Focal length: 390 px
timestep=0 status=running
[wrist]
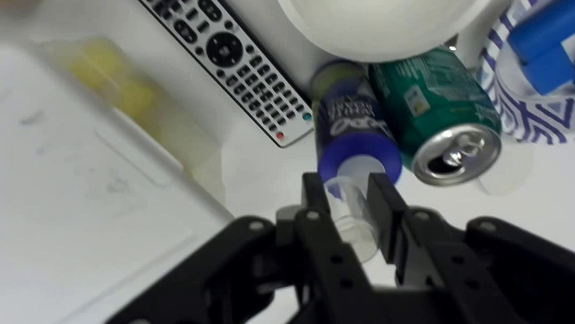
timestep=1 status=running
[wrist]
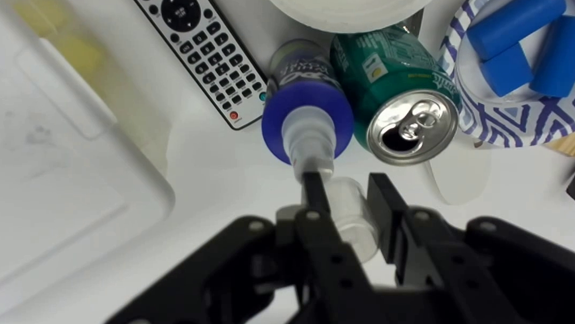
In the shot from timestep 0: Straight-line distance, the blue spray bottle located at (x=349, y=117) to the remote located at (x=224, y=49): 127 millimetres.
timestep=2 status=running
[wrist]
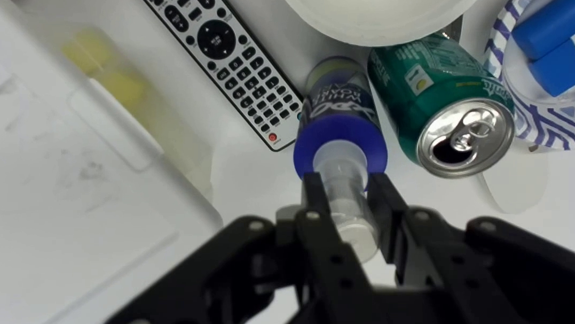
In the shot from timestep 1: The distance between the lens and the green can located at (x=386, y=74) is 229 millimetres.
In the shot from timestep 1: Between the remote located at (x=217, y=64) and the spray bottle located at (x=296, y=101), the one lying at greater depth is the remote.
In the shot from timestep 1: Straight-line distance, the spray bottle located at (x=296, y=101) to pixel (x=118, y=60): 194 millimetres.
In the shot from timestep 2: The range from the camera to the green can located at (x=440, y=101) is 214 millimetres.
